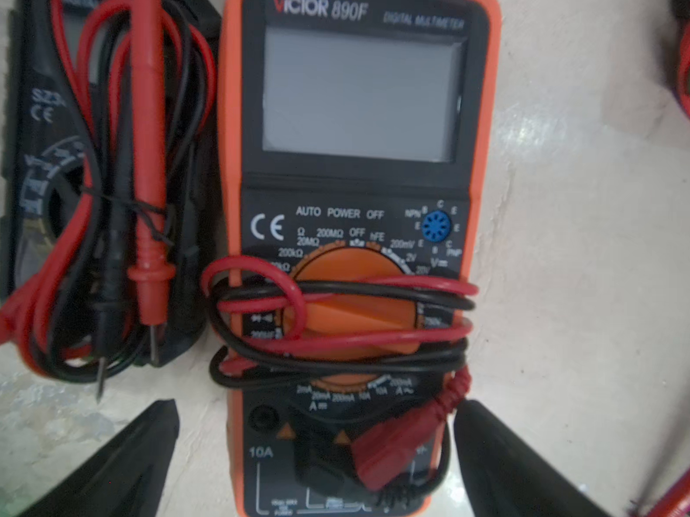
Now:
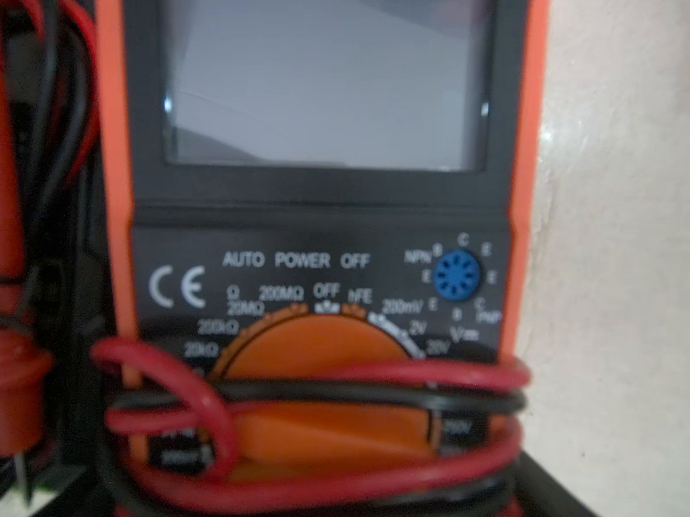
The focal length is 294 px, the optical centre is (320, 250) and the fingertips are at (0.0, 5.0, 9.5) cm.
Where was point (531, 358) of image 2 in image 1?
[489, 298]
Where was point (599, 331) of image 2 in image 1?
[539, 282]
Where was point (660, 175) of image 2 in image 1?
[587, 169]
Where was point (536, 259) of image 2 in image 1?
[496, 227]
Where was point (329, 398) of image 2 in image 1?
[358, 292]
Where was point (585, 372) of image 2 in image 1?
[527, 311]
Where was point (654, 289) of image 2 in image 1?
[579, 252]
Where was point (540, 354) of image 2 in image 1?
[496, 297]
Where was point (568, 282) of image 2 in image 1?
[518, 245]
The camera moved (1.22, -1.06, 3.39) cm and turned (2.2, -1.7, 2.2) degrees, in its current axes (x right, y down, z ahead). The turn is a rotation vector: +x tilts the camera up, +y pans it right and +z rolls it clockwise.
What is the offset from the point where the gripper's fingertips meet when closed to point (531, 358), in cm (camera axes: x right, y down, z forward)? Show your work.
In image 1: (489, 298)
Lens distortion: small
Corrected for the turn = (489, 298) rotated by (-2.2, 1.7, -2.2) degrees = (504, 304)
Disparity in y = 304 − 358 = -54 px
Pixels from centre = 304 − 250 = 54 px
Depth = (focal length × move down − pixels from centre × move ahead) / disparity = (294 × (-1.06) − 54 × 3.39) / (-54) = (-311.64 − 183.06) / (-54) = -494.7 / (-54) = 9.2 cm
Right of the camera ≈ 6.6 cm
Down from the camera ≈ 3.2 cm
From the fingertips = (right, down, depth) − fingertips = (6.6, 3.2, 9.2) − (0.0, 5.0, 9.5) = (6.6, -1.8, -0.3) cm
Between the fingers? no
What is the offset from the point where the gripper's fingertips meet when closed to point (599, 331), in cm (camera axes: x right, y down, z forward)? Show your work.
In image 1: (539, 282)
Lens distortion: small
Corrected for the turn = (539, 282) rotated by (-2.2, 1.7, -2.2) degrees = (555, 285)
Disparity in y = 285 − 331 = -46 px
Pixels from centre = 285 − 250 = 35 px
Depth = (focal length × move down − pixels from centre × move ahead) / disparity = (294 × (-1.06) − 35 × 3.39) / (-46) = (-311.64 − 118.65) / (-46) = -430.29 / (-46) = 9.4 cm
Right of the camera = (x − centre x) × depth / focal length = (599 − 320) × 9.4 / 294 = 8.9 cm
Down from the camera = (y − centre y) × depth / focal length = (331 − 250) × 9.4 / 294 = 2.6 cm
From the fingertips = (right, down, depth) − fingertips = (8.9, 2.6, 9.4) − (0.0, 5.0, 9.5) = (8.9, -2.4, -0.1) cm
Between the fingers? no
